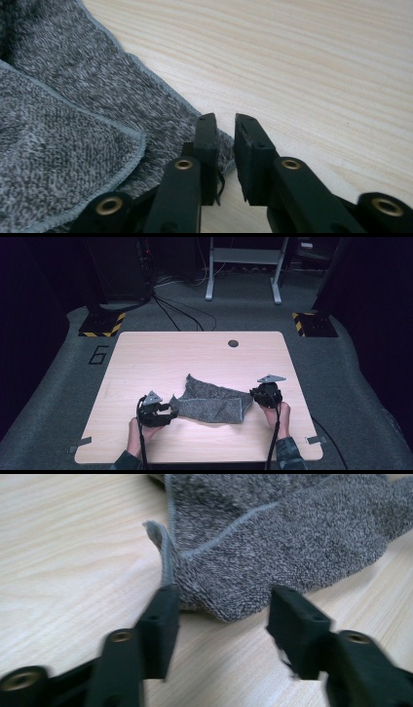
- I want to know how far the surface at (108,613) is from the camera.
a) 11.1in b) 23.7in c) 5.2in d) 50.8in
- c)
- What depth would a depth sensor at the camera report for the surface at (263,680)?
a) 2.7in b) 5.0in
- b)
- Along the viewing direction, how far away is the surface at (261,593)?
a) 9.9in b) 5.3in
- b)
